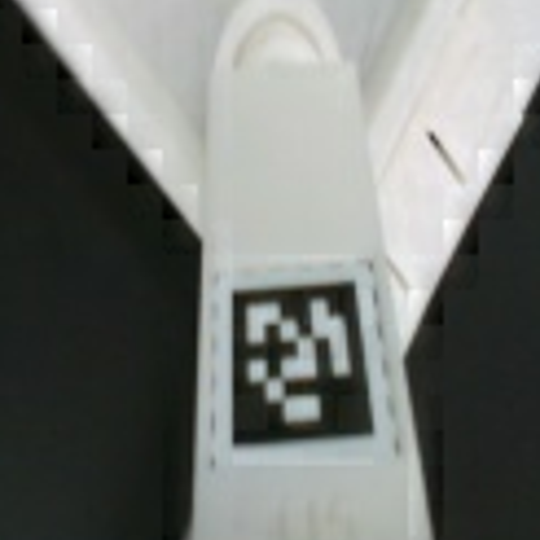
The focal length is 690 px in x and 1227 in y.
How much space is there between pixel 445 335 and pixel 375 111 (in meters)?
0.054

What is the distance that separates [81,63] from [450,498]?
5.02 inches

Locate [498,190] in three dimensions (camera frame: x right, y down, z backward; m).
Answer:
(0.064, -0.012, -0.195)

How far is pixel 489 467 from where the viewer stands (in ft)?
0.684

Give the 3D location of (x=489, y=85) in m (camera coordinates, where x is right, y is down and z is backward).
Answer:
(0.051, -0.024, -0.163)

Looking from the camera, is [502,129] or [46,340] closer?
[502,129]

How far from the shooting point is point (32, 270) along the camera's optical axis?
0.200 m

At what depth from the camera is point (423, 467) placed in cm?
20.8

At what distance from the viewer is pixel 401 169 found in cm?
16.6

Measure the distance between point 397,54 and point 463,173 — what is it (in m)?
0.023

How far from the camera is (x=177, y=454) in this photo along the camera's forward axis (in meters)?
0.208

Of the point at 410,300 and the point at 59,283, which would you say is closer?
the point at 410,300

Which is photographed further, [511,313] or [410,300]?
[511,313]

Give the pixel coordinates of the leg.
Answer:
(305, 252)

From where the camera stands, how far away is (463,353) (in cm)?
20.3

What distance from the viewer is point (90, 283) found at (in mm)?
200

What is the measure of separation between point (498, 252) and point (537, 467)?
4.1cm

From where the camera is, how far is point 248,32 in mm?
137
